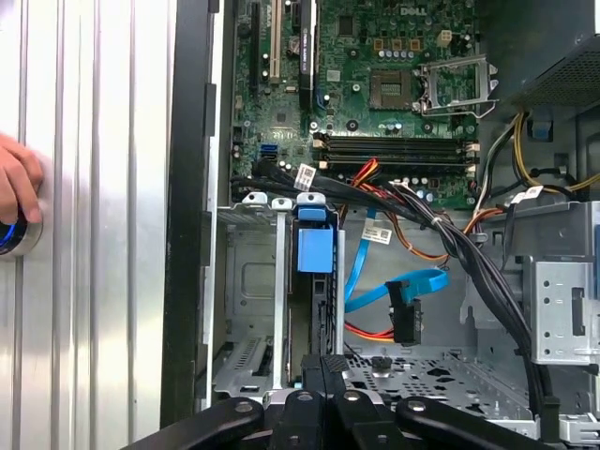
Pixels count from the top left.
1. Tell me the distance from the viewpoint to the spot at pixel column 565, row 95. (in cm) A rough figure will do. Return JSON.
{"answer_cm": 32}
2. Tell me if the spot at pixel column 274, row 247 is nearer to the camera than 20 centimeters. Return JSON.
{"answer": false}
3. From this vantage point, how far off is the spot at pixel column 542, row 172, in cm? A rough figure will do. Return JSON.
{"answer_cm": 38}
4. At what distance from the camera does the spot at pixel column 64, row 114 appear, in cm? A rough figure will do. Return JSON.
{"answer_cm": 39}
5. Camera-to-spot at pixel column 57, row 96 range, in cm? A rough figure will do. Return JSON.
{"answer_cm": 39}
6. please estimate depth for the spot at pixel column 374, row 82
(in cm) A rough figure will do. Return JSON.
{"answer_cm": 37}
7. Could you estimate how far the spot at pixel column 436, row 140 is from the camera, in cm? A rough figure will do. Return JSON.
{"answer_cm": 36}
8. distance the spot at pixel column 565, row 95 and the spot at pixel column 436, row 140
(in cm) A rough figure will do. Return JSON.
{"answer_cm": 11}
